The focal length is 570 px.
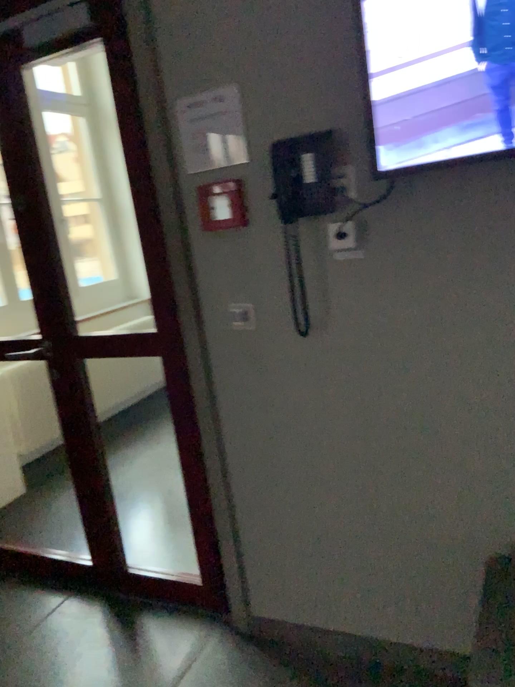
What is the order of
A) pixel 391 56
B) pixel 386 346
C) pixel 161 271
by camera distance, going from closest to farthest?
pixel 391 56, pixel 386 346, pixel 161 271

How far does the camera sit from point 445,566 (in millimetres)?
1688

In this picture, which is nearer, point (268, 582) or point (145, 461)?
point (268, 582)

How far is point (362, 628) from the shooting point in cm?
186

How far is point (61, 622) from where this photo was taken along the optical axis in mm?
2240

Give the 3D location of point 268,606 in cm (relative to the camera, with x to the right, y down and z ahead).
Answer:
(4, 95, 201)

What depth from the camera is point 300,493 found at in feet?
6.06

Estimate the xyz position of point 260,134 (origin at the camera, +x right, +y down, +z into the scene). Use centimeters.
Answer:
(1, -57, 161)

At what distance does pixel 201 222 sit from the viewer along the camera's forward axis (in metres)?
1.76

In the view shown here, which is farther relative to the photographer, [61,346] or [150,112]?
[61,346]

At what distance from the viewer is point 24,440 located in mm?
3756

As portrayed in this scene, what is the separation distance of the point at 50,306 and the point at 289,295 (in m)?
1.02

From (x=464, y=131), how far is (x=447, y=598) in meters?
1.31

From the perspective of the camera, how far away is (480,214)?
1409 mm

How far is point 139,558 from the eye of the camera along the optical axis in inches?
103

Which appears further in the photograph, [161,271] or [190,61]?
[161,271]

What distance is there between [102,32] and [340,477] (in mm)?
1518

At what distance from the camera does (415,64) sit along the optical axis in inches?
52.8

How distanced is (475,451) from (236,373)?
741 mm

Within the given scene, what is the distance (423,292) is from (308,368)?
1.35ft

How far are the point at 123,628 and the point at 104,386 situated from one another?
8.41ft

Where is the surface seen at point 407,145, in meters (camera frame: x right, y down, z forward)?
(0.37, -0.46, 1.39)

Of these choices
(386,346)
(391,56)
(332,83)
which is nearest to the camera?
(391,56)
